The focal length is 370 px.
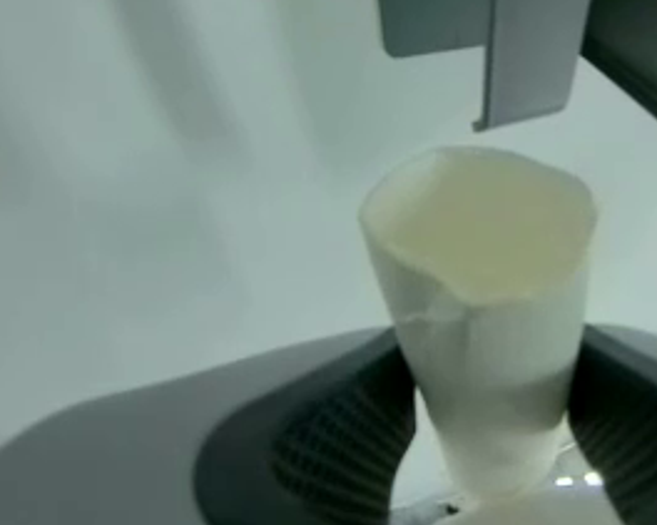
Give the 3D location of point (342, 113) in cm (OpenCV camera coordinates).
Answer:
(0.3, -5.6, 13.9)

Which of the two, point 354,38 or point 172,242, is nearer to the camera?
point 354,38

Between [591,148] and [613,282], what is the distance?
16.7 centimetres

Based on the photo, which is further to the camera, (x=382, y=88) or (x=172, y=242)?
(x=172, y=242)

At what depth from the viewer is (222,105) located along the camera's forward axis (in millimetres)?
138

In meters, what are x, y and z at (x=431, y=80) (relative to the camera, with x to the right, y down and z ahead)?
(0.035, -0.067, 0.125)

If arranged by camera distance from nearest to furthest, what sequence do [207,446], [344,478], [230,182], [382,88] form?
[207,446]
[344,478]
[382,88]
[230,182]

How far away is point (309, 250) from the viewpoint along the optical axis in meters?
0.21

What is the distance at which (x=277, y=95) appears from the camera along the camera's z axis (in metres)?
0.13

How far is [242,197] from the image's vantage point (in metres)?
0.18

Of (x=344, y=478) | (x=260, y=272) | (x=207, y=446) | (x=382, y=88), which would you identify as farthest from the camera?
(x=260, y=272)

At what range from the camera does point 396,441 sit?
11.7 cm

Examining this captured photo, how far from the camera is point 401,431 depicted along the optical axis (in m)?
0.12

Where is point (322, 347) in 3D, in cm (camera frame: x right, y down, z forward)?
(-0.2, 2.3, 10.9)

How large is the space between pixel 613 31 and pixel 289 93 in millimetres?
120

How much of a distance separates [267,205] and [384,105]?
74 mm

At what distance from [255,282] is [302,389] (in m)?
0.15

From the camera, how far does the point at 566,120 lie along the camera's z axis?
0.13 m

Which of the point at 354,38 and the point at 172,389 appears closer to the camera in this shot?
the point at 172,389

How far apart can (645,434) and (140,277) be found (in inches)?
9.14

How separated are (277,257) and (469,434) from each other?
0.14 m

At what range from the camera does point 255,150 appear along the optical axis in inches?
6.15

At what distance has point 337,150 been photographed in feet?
0.51
